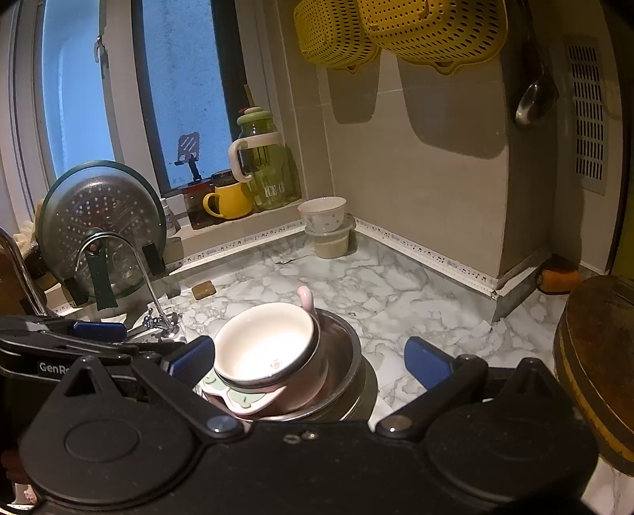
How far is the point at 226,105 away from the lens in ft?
2.128

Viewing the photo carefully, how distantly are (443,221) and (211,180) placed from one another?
514 mm

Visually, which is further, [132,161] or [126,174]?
[132,161]

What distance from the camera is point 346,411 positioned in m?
0.282

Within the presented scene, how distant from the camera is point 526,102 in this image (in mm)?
246

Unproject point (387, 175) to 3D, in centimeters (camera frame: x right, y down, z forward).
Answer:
(14.8, -18.4, 54.2)

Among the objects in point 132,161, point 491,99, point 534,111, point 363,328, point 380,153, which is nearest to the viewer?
point 534,111

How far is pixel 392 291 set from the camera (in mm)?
538

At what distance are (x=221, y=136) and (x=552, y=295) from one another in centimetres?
83.3

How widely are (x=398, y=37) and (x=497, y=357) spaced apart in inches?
18.01

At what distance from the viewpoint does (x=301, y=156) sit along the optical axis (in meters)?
0.684

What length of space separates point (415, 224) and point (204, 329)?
0.436 metres

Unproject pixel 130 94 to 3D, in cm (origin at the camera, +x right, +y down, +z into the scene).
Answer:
(-44.0, -43.0, 52.6)

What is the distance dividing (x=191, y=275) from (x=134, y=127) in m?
0.401

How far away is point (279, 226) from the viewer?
727 millimetres

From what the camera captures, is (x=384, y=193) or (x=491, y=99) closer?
(x=491, y=99)

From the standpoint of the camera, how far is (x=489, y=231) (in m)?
0.372

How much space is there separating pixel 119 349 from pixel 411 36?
0.433 meters

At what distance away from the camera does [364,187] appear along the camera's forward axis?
63.1 cm

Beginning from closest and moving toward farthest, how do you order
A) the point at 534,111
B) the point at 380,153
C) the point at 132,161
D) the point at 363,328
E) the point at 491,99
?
the point at 534,111 → the point at 491,99 → the point at 363,328 → the point at 380,153 → the point at 132,161

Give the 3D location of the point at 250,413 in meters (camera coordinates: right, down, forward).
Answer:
(-0.055, 0.130, 0.242)

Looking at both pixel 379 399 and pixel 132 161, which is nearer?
pixel 379 399

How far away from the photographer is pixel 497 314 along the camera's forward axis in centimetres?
39.4
